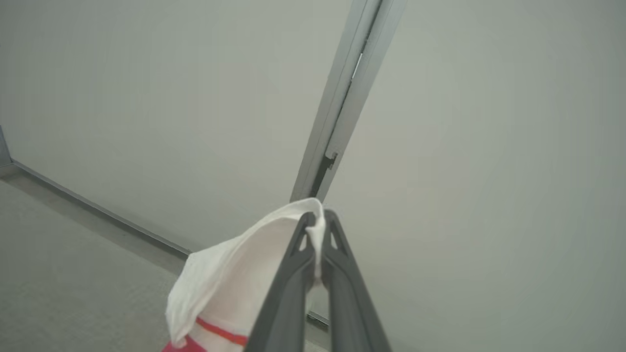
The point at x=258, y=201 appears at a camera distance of 0.529 m.
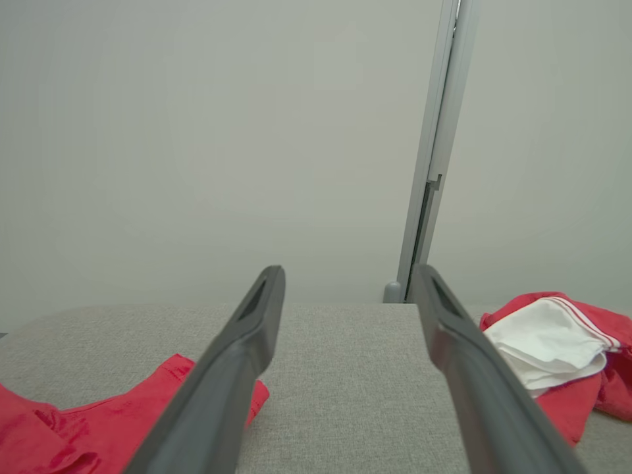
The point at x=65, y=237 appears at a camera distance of 0.687 m.
